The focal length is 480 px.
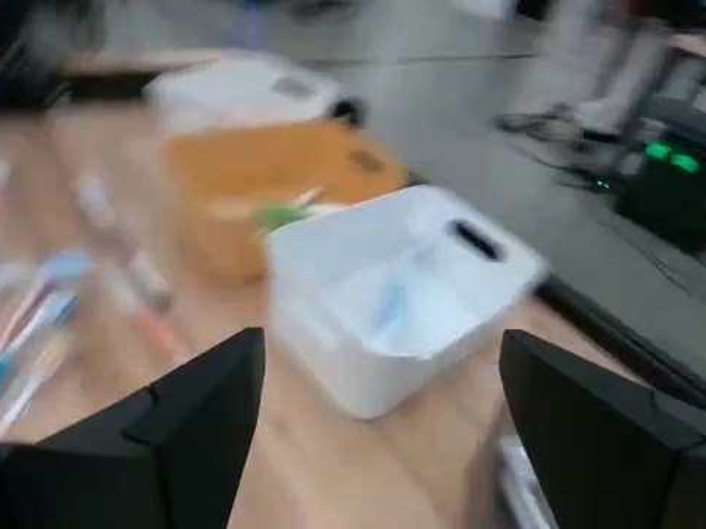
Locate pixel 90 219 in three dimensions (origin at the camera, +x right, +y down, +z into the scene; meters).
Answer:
(-0.245, -0.042, 0.436)

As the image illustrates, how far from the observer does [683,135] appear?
2.437 m

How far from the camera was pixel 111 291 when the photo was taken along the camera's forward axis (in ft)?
1.230

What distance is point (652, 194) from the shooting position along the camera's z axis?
256.6cm

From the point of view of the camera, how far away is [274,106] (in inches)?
25.33

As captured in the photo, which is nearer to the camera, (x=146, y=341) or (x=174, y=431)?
(x=174, y=431)

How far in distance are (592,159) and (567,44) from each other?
218.0 centimetres

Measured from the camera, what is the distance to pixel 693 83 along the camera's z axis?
2.759m

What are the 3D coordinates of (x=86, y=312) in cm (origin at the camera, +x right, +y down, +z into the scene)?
(-20.3, 3.6, 35.5)

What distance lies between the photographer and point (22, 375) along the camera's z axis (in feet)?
0.982

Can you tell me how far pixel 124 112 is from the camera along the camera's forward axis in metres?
0.615

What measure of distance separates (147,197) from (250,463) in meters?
0.306

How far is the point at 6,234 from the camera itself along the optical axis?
0.398 m

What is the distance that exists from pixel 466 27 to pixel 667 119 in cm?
338.2

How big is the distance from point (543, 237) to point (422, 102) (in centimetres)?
158.2

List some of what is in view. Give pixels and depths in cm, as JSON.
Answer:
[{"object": "orange bin", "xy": [265, 185], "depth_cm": 52.1}, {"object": "white bin", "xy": [399, 318], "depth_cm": 41.3}]

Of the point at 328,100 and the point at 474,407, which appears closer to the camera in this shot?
the point at 474,407

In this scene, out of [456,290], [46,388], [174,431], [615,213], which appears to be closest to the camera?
[174,431]
